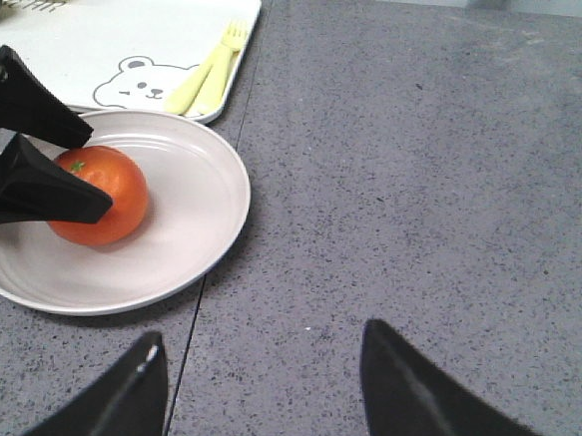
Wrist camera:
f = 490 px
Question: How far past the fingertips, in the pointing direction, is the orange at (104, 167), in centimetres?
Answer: 22.7 cm.

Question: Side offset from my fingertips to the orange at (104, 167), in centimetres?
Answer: Left by 10.6 cm.

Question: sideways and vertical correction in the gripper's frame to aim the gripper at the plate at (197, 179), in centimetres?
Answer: Left by 5.2 cm and down by 3.0 cm.

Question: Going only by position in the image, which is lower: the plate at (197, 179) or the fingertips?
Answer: The fingertips.

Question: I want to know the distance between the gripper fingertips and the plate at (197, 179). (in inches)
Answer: 11.5 in.

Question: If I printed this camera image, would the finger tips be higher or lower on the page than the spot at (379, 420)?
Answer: Higher.

